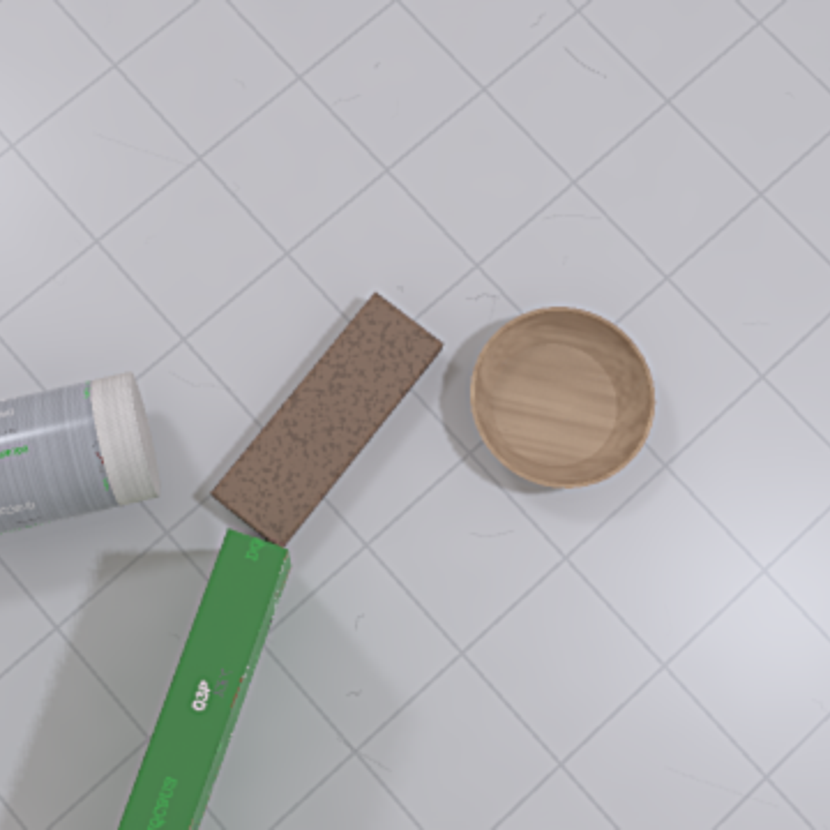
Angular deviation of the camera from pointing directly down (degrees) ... 12 deg
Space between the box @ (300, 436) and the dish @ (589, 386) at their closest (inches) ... 0.6 inches
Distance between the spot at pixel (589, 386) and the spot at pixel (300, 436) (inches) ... 4.8 inches
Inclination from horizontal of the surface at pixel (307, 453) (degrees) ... 0 deg
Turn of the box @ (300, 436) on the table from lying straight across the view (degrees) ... 52 deg
